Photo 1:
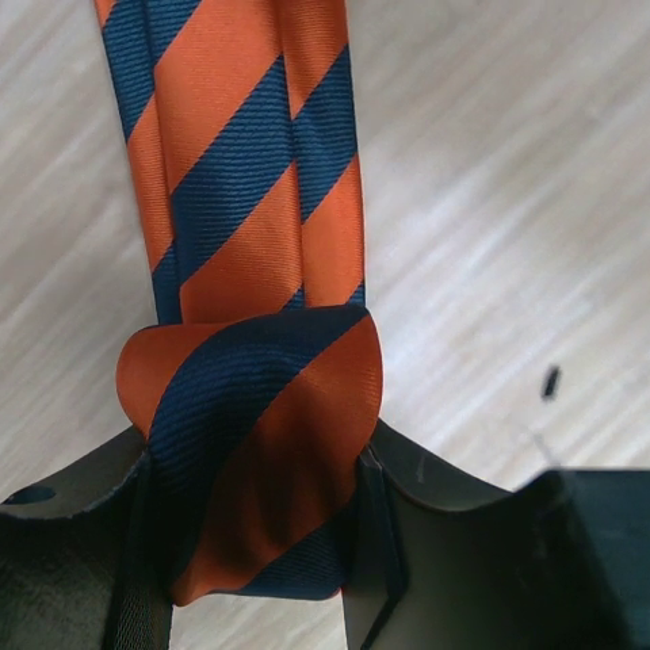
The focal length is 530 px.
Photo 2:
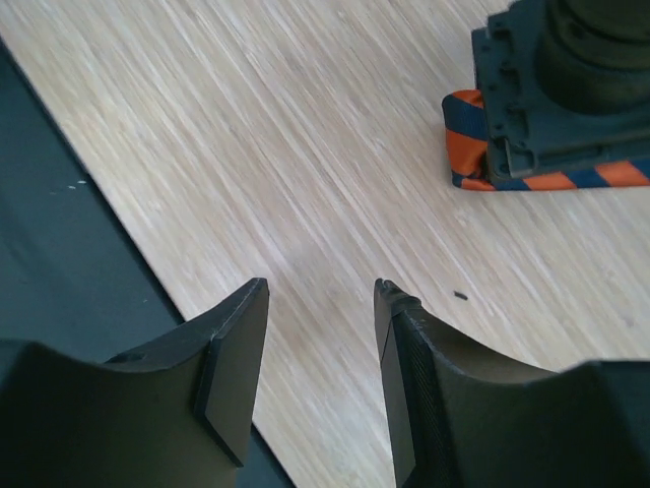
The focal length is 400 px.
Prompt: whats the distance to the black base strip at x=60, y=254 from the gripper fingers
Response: approximately 18.6 centimeters

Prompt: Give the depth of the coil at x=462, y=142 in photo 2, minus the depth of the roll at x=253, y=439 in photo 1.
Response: 13.8 centimeters

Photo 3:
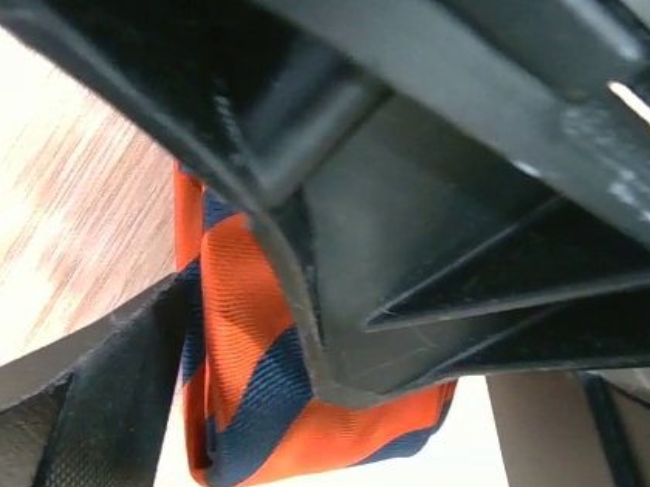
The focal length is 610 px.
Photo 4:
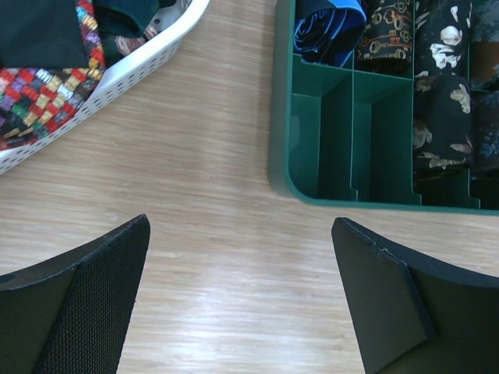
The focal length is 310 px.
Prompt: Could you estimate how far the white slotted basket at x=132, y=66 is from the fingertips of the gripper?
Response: approximately 13.9 centimeters

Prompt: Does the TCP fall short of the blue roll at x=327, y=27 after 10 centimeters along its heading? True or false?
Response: true

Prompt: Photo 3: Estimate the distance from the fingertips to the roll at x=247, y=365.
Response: approximately 4.5 centimeters

